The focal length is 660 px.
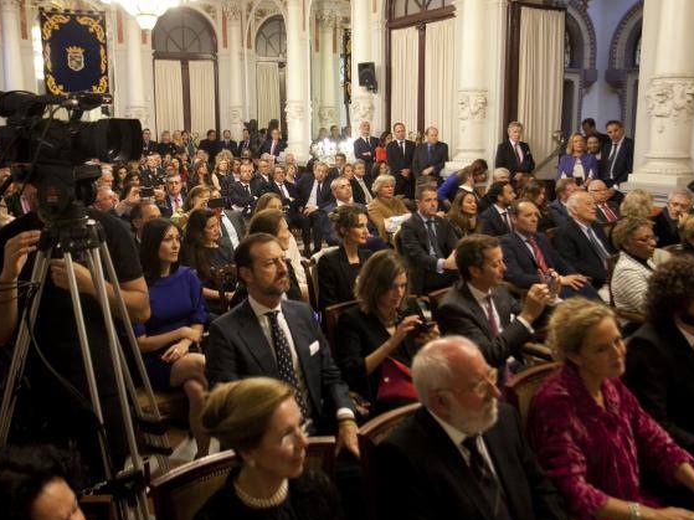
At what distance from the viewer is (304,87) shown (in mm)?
13165

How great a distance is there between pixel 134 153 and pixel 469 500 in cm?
133

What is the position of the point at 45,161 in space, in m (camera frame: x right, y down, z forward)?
(-0.85, -0.27, 1.78)

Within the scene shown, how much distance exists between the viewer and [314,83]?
15773 mm

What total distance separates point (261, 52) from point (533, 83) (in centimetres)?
856

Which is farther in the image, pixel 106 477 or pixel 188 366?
pixel 188 366

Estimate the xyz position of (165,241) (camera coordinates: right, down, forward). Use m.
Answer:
(-0.84, -0.09, 3.00)

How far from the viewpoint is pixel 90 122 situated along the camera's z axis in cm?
183

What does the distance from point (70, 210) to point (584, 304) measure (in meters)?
1.62

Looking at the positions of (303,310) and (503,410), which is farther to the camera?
(303,310)

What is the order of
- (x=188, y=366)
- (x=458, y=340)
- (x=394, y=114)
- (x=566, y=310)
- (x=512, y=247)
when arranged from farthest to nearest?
1. (x=394, y=114)
2. (x=512, y=247)
3. (x=188, y=366)
4. (x=566, y=310)
5. (x=458, y=340)

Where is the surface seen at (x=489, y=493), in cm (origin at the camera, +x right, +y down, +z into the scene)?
(37, 61, 177)

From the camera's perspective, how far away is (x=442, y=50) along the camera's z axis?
9920 mm

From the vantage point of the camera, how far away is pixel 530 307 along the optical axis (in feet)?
8.76

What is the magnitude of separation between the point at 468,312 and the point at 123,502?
156cm

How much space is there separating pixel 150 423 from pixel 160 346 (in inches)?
34.6

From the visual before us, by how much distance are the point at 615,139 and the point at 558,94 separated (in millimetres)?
2089

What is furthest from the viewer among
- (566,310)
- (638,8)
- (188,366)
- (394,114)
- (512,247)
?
(638,8)

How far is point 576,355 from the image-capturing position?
6.94ft

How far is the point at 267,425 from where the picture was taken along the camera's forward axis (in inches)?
57.5

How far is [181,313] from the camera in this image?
3043mm

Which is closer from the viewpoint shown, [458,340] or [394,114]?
[458,340]

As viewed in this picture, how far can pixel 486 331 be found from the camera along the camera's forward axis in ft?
9.05
